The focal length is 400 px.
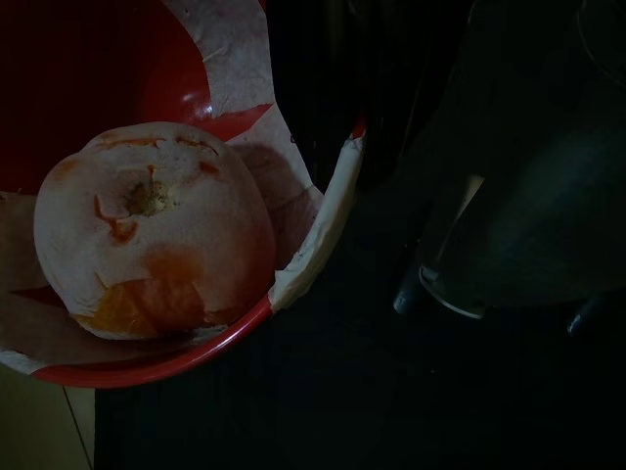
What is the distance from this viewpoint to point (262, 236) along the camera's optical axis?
0.115 metres

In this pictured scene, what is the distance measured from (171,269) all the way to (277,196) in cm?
4.6

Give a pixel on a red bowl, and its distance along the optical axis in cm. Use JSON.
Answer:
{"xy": [197, 358], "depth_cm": 9.1}

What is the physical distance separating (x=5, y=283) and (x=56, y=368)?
0.035 metres

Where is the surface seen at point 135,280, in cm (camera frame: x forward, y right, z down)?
(10.5, -4.7, 1.3)

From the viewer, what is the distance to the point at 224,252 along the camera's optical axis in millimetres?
106

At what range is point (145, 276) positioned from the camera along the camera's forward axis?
104mm

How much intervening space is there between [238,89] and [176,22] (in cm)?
4.1

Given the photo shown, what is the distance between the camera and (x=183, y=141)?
11.7 centimetres

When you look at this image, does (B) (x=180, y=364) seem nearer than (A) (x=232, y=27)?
Yes

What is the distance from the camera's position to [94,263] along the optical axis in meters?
0.110

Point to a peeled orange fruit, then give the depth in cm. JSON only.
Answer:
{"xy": [156, 229], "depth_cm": 10.4}

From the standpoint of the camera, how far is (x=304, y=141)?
78mm

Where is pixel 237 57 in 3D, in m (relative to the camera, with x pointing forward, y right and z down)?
(0.149, -0.029, -0.065)

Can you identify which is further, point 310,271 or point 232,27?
point 232,27

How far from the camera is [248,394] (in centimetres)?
63.4

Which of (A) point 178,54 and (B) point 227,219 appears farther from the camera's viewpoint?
(A) point 178,54

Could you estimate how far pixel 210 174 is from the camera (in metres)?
0.111
